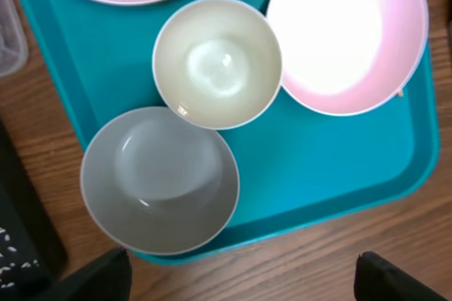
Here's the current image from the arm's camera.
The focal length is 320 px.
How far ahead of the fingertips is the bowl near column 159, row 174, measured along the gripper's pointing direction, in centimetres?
17.7

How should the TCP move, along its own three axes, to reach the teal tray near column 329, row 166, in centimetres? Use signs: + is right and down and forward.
(8.0, 7.2, 19.3)

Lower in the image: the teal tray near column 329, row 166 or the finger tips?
The finger tips

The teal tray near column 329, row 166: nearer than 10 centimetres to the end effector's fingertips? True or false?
False

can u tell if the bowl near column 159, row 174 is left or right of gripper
left

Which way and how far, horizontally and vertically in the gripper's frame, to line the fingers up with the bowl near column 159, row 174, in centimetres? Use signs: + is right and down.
(-7.5, 7.1)

